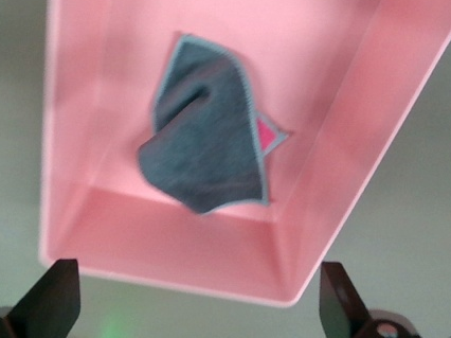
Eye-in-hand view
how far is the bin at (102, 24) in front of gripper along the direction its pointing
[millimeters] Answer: Approximately 197 millimeters
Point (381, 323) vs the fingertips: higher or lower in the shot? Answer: Lower
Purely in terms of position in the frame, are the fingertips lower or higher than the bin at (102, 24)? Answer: Lower
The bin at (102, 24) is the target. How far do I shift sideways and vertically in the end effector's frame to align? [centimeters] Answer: 9.6 centimeters left, then 11.9 centimeters up
